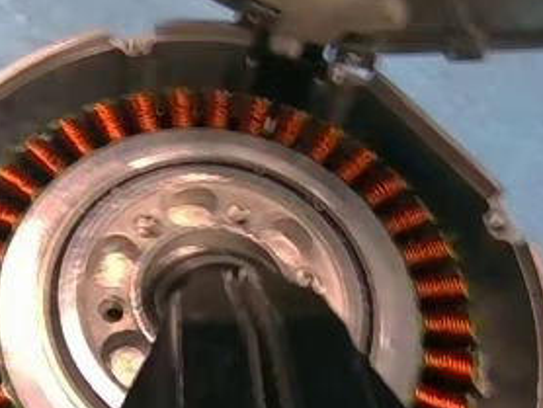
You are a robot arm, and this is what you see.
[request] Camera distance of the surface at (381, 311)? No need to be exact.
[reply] About 0.12 metres.
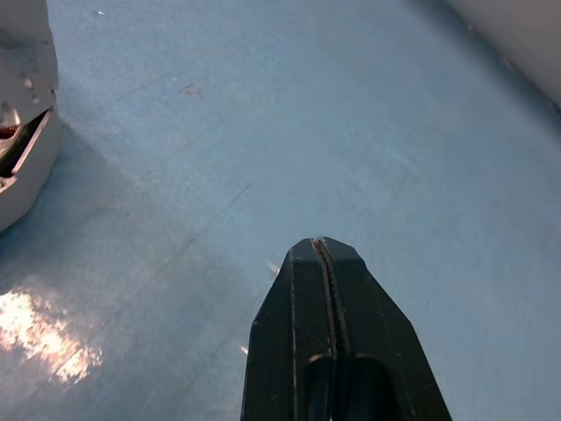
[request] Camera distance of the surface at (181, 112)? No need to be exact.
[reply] About 0.20 metres.
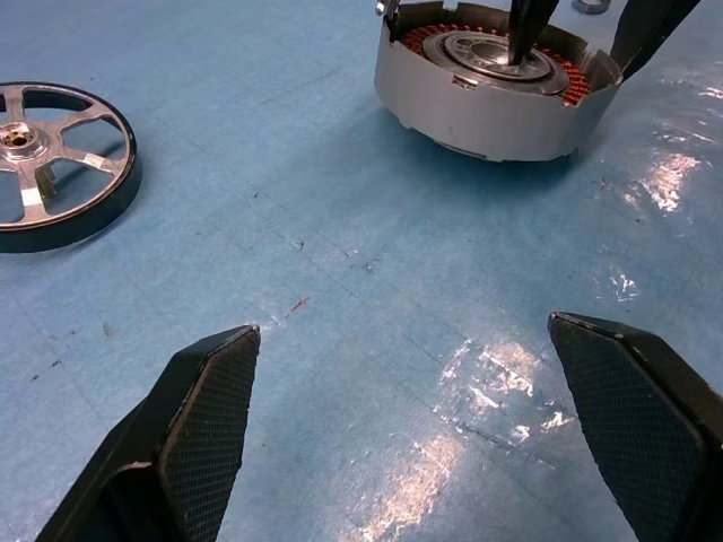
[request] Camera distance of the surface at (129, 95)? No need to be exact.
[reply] About 0.21 metres.
